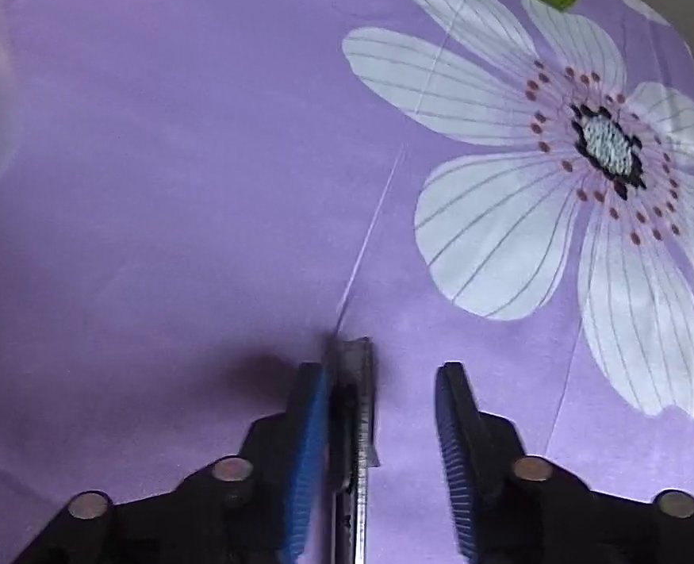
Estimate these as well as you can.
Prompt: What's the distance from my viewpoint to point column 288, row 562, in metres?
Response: 0.071 meters.

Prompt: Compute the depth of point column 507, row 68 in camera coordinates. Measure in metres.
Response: 0.210 meters.

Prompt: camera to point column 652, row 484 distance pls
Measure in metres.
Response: 0.145 meters.

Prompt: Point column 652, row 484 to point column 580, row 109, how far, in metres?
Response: 0.176 meters.

